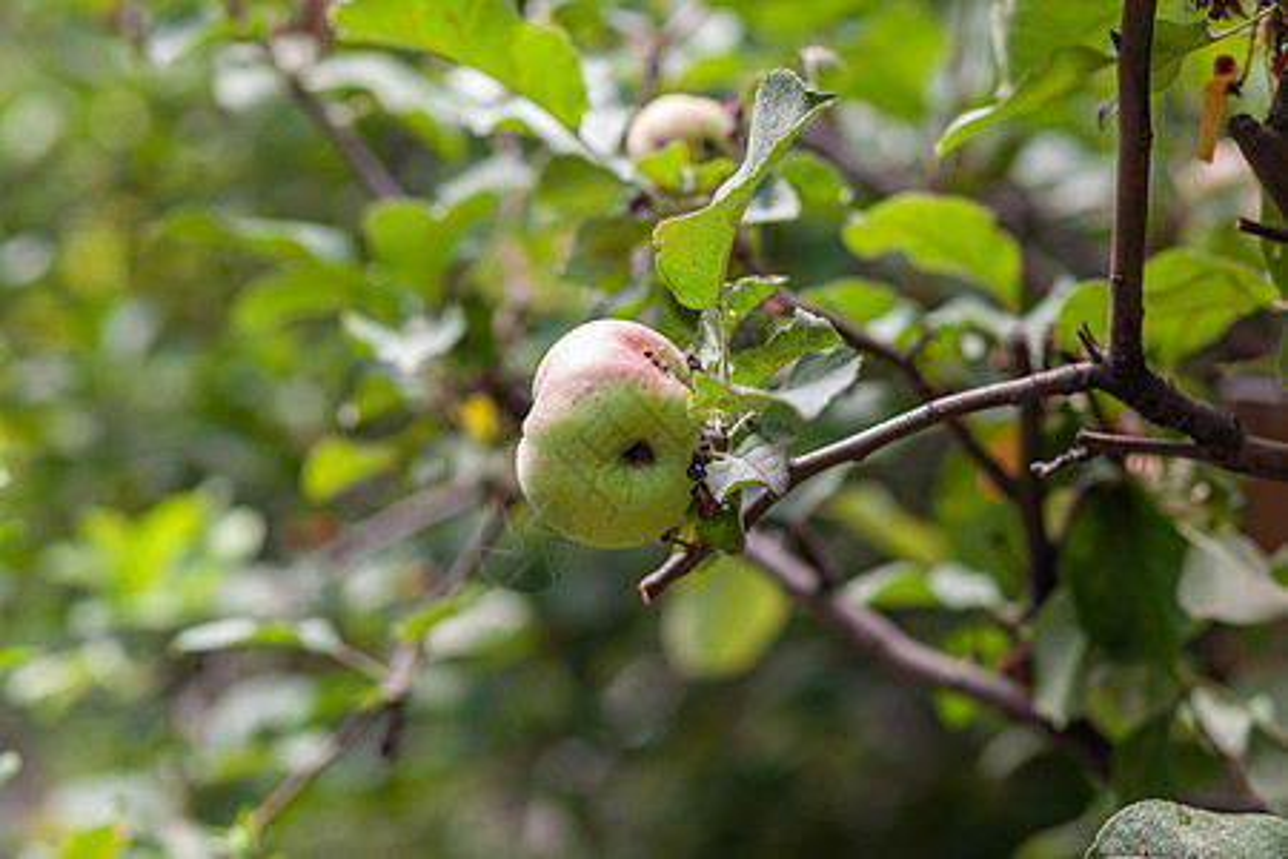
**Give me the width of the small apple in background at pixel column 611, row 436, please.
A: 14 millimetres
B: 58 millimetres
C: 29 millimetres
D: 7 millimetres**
B: 58 millimetres

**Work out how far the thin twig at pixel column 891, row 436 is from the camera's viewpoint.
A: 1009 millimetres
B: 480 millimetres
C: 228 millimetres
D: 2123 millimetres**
B: 480 millimetres

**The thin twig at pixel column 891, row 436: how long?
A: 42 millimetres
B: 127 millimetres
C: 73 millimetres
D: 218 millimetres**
B: 127 millimetres

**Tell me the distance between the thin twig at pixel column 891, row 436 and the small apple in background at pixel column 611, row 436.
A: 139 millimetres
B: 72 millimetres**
B: 72 millimetres

